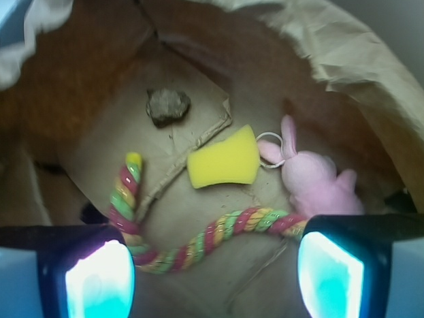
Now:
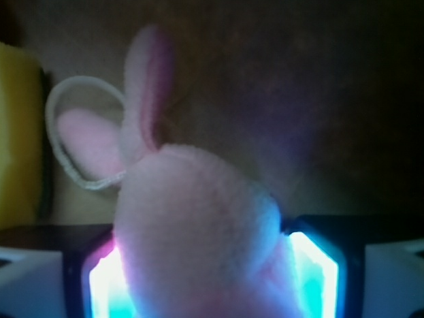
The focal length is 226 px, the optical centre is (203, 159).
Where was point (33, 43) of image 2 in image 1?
[238, 116]
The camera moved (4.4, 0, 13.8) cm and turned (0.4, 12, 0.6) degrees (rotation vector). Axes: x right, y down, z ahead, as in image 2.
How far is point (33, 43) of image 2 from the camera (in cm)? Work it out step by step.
In image 1: (238, 116)
Lens distortion: too large to triangulate
Depth by eye ≈ 6.7 cm
